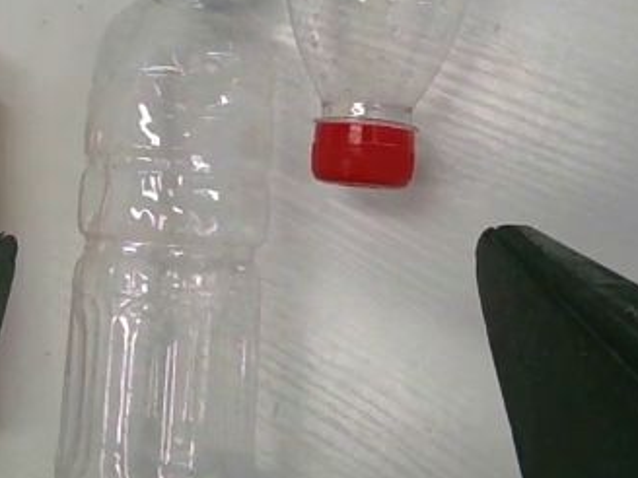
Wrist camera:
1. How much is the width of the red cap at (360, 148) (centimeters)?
2.0 cm.
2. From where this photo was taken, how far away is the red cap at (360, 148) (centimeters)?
25.6 cm.
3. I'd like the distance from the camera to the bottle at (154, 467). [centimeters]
25.1 cm.
